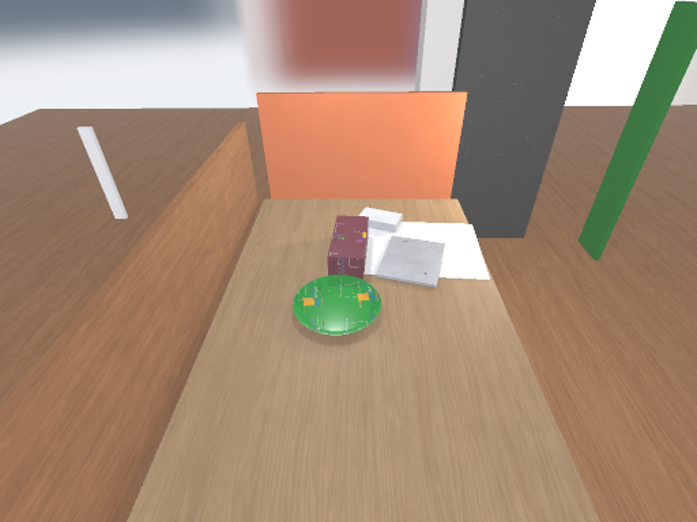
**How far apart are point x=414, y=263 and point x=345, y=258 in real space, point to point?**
20.1 centimeters.

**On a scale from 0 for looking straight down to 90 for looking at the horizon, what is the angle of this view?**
54°.

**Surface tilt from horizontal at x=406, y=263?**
0°.

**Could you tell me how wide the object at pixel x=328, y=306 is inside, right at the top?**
20.5 centimeters.

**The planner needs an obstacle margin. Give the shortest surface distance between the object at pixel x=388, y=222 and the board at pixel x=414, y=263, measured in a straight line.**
2.8 centimeters.

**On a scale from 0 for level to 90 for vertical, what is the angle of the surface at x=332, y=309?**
0°.

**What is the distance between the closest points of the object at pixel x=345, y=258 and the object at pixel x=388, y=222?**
4.7 centimeters.

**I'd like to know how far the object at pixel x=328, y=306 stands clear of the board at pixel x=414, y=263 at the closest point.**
4.8 centimeters.

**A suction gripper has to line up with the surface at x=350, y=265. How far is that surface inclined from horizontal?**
90°.

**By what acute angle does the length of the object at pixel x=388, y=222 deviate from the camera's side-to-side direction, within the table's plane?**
23°.

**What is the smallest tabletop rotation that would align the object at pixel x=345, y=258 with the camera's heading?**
6°.

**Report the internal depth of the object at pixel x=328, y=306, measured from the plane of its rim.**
1.3 centimeters.

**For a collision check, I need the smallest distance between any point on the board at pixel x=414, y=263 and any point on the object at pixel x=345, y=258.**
3.1 centimeters.

